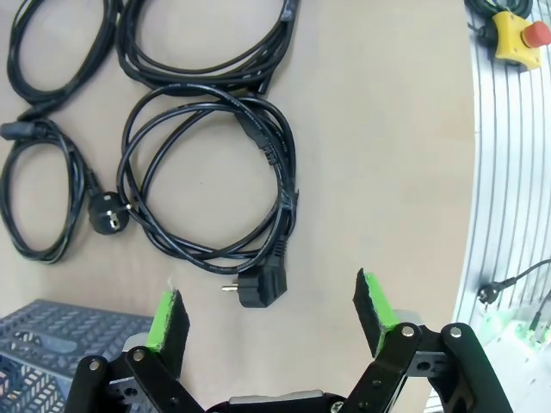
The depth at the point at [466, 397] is 7 centimetres.
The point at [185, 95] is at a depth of 24 centimetres.
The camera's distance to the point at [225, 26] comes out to 24 centimetres.
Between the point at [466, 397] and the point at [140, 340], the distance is 12 centimetres.
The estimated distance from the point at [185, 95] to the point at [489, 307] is 54 centimetres.
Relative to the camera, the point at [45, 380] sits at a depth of 29 centimetres.
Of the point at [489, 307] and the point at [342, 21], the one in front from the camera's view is the point at [342, 21].
